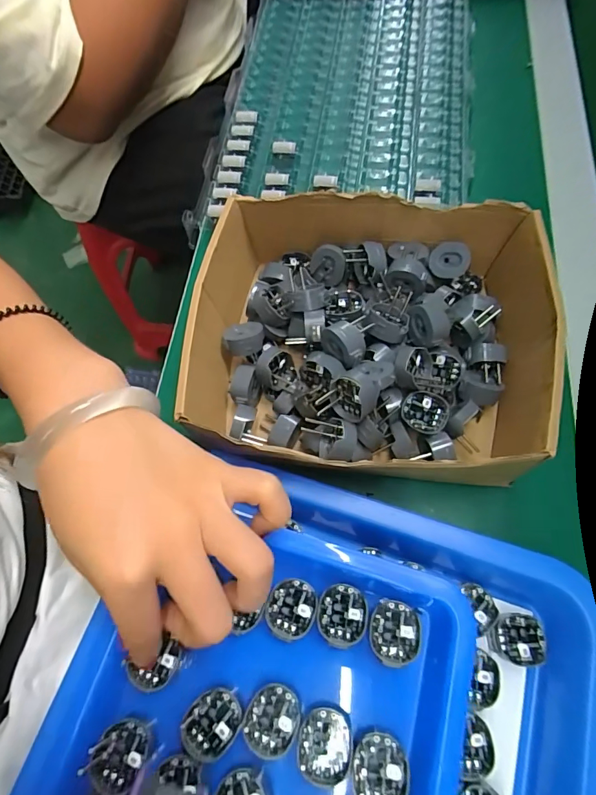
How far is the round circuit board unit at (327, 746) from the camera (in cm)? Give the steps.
Edges: (324, 705), (324, 788)
True size ~ 3.8 cm
Apparent size = 788 - 705 = 83 px
Focal length ~ 430 px
Distance = focal length * true size / apparent size = 430 * 3.8 / 83 = 19.7 cm
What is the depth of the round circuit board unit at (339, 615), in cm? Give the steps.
Edges: (342, 583), (342, 647)
True size ~ 3.3 cm
Apparent size = 647 - 583 = 64 px
Distance = focal length * true size / apparent size = 430 * 3.3 / 64 = 22.2 cm
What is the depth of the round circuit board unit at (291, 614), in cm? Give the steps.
Edges: (291, 579), (291, 641)
True size ~ 3.2 cm
Apparent size = 641 - 579 = 62 px
Distance = focal length * true size / apparent size = 430 * 3.2 / 62 = 22.2 cm
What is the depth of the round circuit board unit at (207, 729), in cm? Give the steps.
Edges: (232, 691), (190, 756)
True size ~ 3.8 cm
Apparent size = sqrt((232 - 190)**2 + (756 - 691)**2) = 77 px
Distance = focal length * true size / apparent size = 430 * 3.8 / 77 = 21.2 cm
